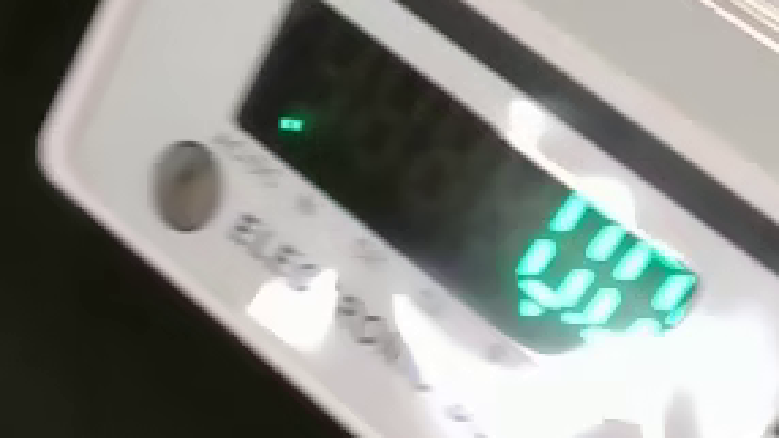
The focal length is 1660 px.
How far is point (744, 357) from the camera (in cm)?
22.4
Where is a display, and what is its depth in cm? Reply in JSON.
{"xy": [404, 156], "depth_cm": 24.5}
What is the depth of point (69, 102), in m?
0.272
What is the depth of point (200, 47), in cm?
25.9
